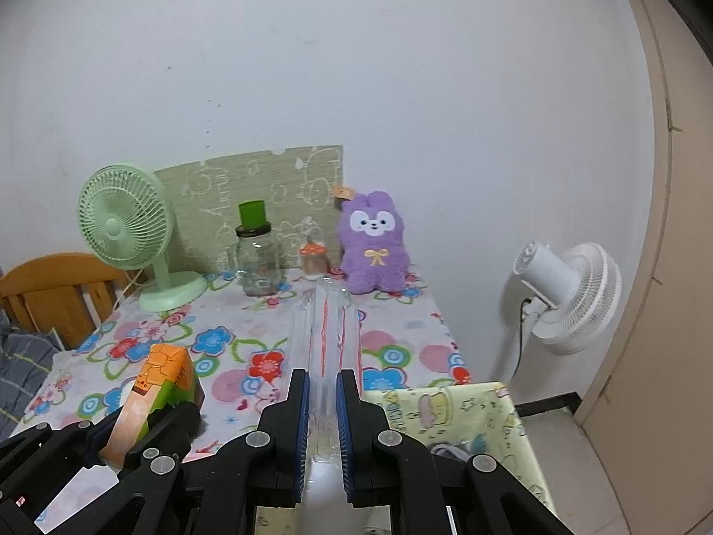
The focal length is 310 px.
From the camera's view, which side of the white fan faces away from the purple plush rabbit, left or right, so a sideways reach there won't hit the purple plush rabbit?
[a] right
[b] left
a

Looking at a transparency of this image from its reverse side, is the white fan to the right or left?
[a] right
[b] left
b

